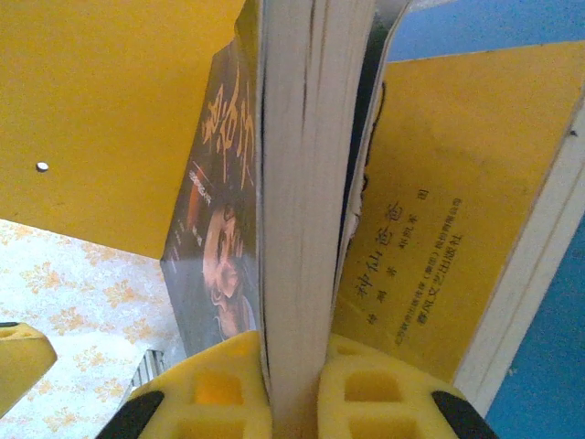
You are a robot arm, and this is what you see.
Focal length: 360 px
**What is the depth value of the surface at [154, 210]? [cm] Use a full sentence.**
Relative to the camera, the surface at [154, 210] sits at a depth of 24.3 cm.

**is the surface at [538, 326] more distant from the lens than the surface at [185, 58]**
nope

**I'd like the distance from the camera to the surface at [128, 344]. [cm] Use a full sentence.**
The camera is separated from the surface at [128, 344] by 68.4 cm.

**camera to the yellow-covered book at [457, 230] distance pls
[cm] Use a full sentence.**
The camera is separated from the yellow-covered book at [457, 230] by 9.9 cm.

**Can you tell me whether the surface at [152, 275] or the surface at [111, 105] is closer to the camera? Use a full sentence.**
Out of the surface at [152, 275] and the surface at [111, 105], closest to the camera is the surface at [111, 105].

